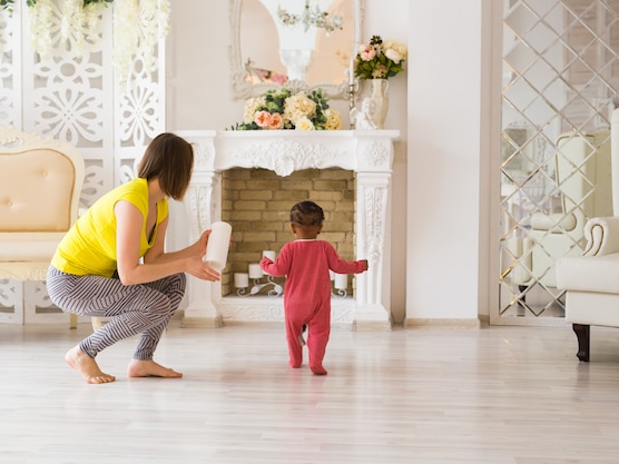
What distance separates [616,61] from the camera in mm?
5042

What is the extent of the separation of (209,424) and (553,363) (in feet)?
5.81

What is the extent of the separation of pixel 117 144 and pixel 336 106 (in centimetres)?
129

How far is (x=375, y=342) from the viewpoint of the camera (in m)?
4.41

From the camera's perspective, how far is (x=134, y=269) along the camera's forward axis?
309 centimetres

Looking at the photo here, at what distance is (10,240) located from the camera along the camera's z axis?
4.36m

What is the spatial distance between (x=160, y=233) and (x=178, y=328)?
1584 mm

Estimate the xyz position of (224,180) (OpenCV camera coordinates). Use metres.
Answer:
(-0.49, -0.30, 5.12)

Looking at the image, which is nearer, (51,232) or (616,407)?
(616,407)

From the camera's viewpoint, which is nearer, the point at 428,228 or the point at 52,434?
the point at 52,434

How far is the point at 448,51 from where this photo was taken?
4.87 meters

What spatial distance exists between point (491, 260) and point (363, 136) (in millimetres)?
1108

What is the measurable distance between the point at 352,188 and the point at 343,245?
347 millimetres

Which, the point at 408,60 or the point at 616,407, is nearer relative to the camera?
the point at 616,407

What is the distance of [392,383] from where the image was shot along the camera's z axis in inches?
132

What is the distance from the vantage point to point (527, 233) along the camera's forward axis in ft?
16.8

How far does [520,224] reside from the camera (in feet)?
16.8

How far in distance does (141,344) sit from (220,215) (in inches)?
66.4

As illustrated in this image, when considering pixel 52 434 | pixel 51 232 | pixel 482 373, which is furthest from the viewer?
pixel 51 232

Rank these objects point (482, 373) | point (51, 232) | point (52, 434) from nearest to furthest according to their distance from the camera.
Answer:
point (52, 434) < point (482, 373) < point (51, 232)

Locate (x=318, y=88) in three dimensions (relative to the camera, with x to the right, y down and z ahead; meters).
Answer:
(0.05, -0.83, 5.10)

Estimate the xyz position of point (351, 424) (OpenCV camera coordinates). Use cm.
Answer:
(13, 59, 271)

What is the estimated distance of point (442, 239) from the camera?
4.91 metres
